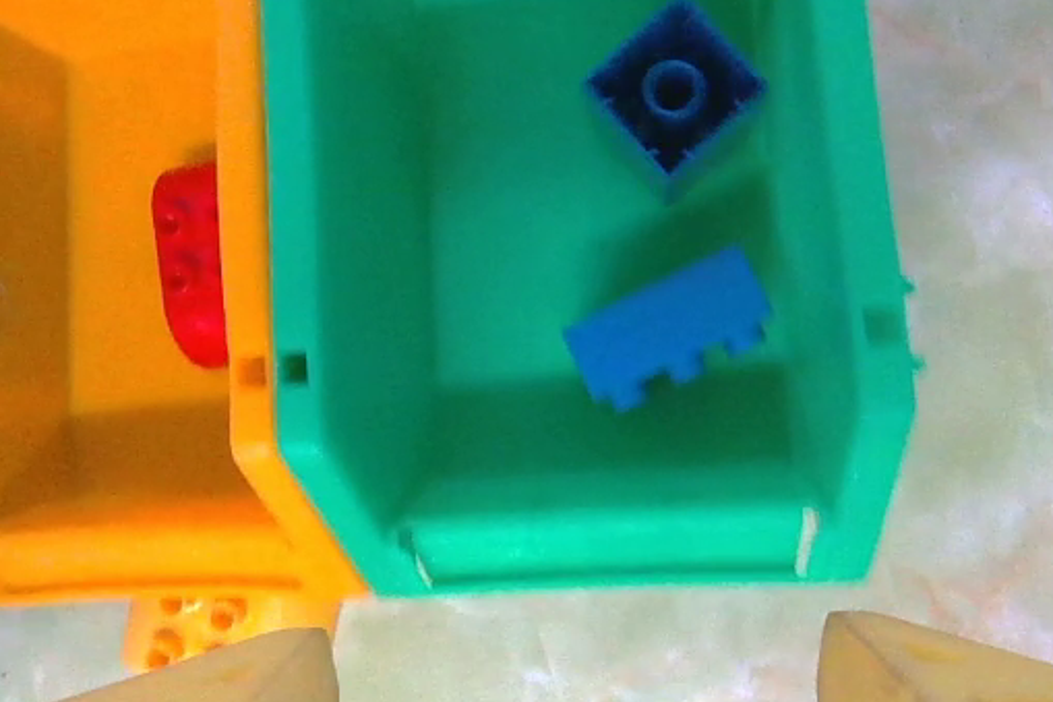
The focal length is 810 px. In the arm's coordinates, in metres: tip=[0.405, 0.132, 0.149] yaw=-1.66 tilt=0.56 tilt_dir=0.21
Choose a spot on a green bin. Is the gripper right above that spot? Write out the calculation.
Green bin: pixel (843, 257)
Going straight down, the gripper lands at: (646, 543)
Gap right in the picture ≈ 0.041 m
Gap up in the picture ≈ 0.057 m
Picture right, in the arm's axes = (cos(yaw), sin(yaw)) = (cos(-1.66), sin(-1.66)) = (-0.089, -0.996)
Picture up, in the arm's axes = (-sin(yaw), cos(yaw)) = (0.996, -0.089)
Move = gap right × picture right + gap up × picture up = 0.041 × (-0.089, -0.996) + 0.057 × (0.996, -0.089) = (0.053, -0.046) m
Goal = tip + move = (0.405, 0.132) + (0.053, -0.046) = (0.458, 0.086) m
Distance to move = √(0.053² + (-0.046)²) = 0.070 m
Lined up (within 0.02 m)? 0.070 ≥ 0.02, so no
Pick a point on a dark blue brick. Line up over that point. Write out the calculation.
Dark blue brick: pixel (673, 94)
Going straight down, the gripper lands at: (646, 543)
Gap right in the picture ≈ 0.010 m
Gap up in the picture ≈ 0.106 m
Picture right, in the arm's axes = (cos(yaw), sin(yaw)) = (cos(-1.66), sin(-1.66)) = (-0.089, -0.996)
Picture up, in the arm's axes = (-sin(yaw), cos(yaw)) = (0.996, -0.089)
Move = gap right × picture right + gap up × picture up = 0.010 × (-0.089, -0.996) + 0.106 × (0.996, -0.089) = (0.105, -0.019) m
Goal = tip + move = (0.405, 0.132) + (0.105, -0.019) = (0.510, 0.113) m
Distance to move = √(0.105² + (-0.019)²) = 0.107 m
Lined up already (within 0.02 m)? 0.107 ≥ 0.02, so no
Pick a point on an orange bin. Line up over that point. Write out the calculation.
Orange bin: pixel (17, 466)
Going straight down, the gripper lands at: (646, 543)
Gap right in the picture ≈ -0.181 m
Gap up in the picture ≈ 0.018 m
Picture right, in the arm's axes = (cos(yaw), sin(yaw)) = (cos(-1.66), sin(-1.66)) = (-0.089, -0.996)
Picture up, in the arm's axes = (-sin(yaw), cos(yaw)) = (0.996, -0.089)
Move = gap right × picture right + gap up × picture up = -0.181 × (-0.089, -0.996) + 0.018 × (0.996, -0.089) = (0.034, 0.179) m
Goal = tip + move = (0.405, 0.132) + (0.034, 0.179) = (0.439, 0.311) m
Distance to move = √(0.034² + 0.179²) = 0.182 m
Lined up already (within 0.02 m)? 0.182 ≥ 0.02, so no
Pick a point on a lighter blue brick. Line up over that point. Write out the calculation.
Lighter blue brick: pixel (671, 334)
Going straight down, the gripper lands at: (646, 543)
Gap right in the picture ≈ 0.007 m
Gap up in the picture ≈ 0.049 m
Picture right, in the arm's axes = (cos(yaw), sin(yaw)) = (cos(-1.66), sin(-1.66)) = (-0.089, -0.996)
Picture up, in the arm's axes = (-sin(yaw), cos(yaw)) = (0.996, -0.089)
Move = gap right × picture right + gap up × picture up = 0.007 × (-0.089, -0.996) + 0.049 × (0.996, -0.089) = (0.048, -0.011) m
Goal = tip + move = (0.405, 0.132) + (0.048, -0.011) = (0.453, 0.121) m
Distance to move = √(0.048² + (-0.011)²) = 0.049 m
Lined up already (within 0.02 m)? 0.049 ≥ 0.02, so no
